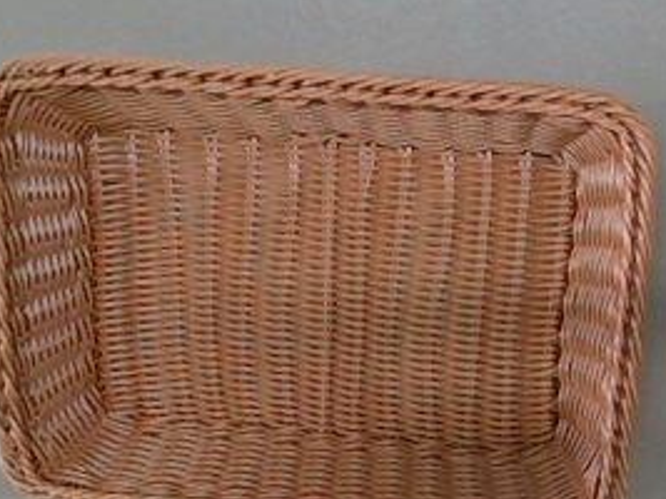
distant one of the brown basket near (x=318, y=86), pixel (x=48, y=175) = pixel (x=48, y=175)
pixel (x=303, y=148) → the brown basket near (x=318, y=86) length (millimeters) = 84
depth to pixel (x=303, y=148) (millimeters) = 541
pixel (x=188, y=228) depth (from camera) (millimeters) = 561
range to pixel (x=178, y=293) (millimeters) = 571
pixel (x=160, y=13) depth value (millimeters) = 545
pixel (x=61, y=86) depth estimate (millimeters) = 488
